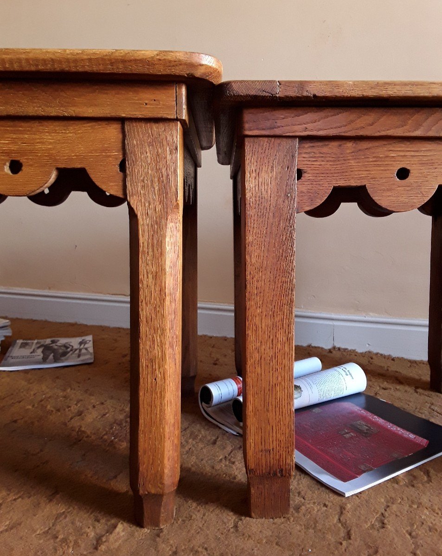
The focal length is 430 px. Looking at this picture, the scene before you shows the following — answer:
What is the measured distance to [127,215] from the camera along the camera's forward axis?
1.76 metres

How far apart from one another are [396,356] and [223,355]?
0.61m

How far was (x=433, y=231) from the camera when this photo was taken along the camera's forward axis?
1201mm

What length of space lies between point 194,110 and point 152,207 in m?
0.22

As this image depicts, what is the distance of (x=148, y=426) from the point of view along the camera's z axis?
62 cm

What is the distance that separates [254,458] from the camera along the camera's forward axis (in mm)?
651

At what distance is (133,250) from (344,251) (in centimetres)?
110

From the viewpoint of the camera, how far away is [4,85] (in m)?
0.59

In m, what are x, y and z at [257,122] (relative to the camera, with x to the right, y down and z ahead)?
(0.05, -0.23, 0.63)

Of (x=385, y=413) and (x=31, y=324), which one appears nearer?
(x=385, y=413)

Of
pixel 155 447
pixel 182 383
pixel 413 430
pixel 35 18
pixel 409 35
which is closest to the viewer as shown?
pixel 155 447

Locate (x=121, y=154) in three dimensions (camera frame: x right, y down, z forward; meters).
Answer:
(-0.14, -0.18, 0.61)

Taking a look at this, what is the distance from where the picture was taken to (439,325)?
1.19 metres

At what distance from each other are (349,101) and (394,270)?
103 cm

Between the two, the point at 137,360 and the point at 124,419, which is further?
the point at 124,419

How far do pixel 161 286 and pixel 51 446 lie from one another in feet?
1.65

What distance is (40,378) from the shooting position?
1.25 meters

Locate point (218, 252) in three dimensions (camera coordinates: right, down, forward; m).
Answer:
(-0.01, -0.10, 1.71)

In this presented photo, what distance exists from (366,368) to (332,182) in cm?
91

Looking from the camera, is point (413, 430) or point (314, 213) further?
point (314, 213)

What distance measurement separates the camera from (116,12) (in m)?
1.70

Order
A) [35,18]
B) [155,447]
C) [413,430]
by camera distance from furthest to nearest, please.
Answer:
[35,18] > [413,430] > [155,447]

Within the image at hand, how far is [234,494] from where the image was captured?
2.40 feet
